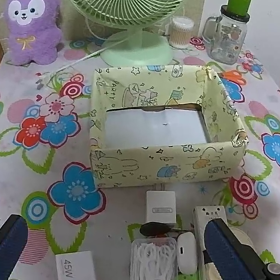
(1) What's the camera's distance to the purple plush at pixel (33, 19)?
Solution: It's roughly 413 mm from the lens.
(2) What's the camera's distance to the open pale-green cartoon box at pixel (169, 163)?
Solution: It's roughly 276 mm from the lens.
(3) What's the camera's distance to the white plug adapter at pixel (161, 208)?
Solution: It's roughly 290 mm from the lens.
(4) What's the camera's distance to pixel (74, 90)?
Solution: It's roughly 446 mm from the lens.
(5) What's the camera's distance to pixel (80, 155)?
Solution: It's roughly 355 mm from the lens.
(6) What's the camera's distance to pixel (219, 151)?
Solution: It's roughly 267 mm from the lens.
